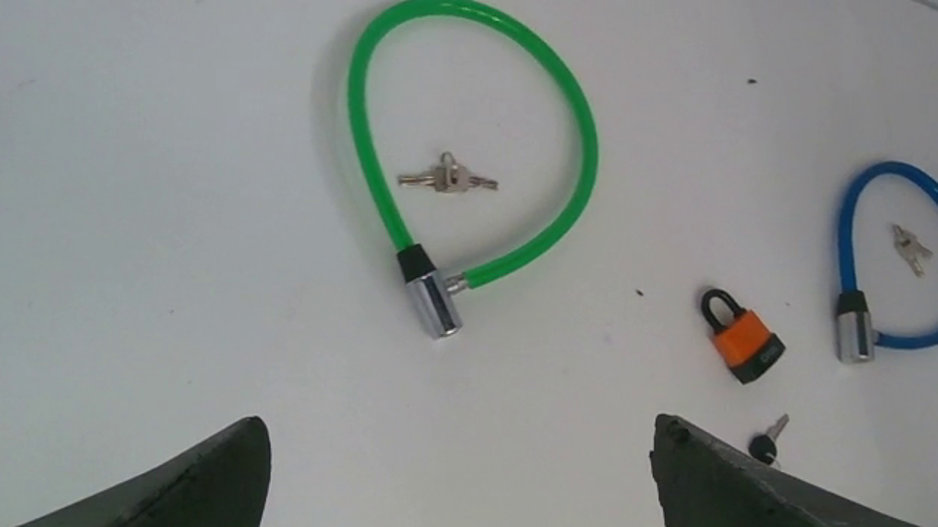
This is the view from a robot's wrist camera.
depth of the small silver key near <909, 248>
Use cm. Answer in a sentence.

The distance from the camera to the small silver key near <909, 248> is 60.5 centimetres.

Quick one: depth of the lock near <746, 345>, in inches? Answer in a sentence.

The lock near <746, 345> appears at a camera distance of 18.7 inches.

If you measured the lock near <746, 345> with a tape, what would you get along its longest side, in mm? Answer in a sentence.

At its longest, the lock near <746, 345> measures roughly 73 millimetres.

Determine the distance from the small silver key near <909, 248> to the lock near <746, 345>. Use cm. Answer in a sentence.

Between the small silver key near <909, 248> and the lock near <746, 345>, the distance is 26.7 centimetres.

